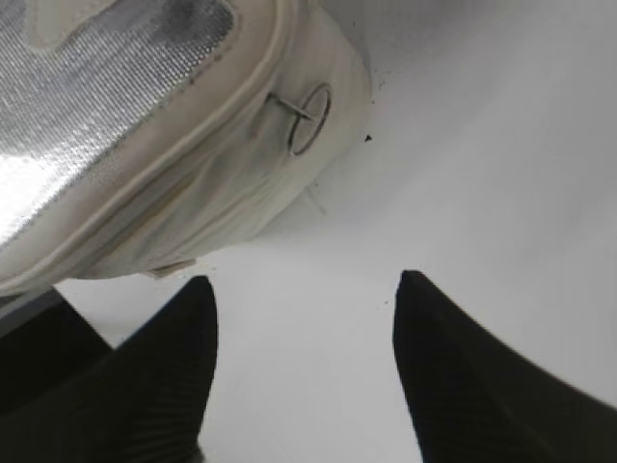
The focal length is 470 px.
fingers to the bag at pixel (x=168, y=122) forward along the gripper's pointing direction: 0.03 m
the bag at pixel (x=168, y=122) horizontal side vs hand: Left
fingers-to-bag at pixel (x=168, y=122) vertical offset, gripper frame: Up by 0.04 m
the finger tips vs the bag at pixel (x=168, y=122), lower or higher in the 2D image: Lower
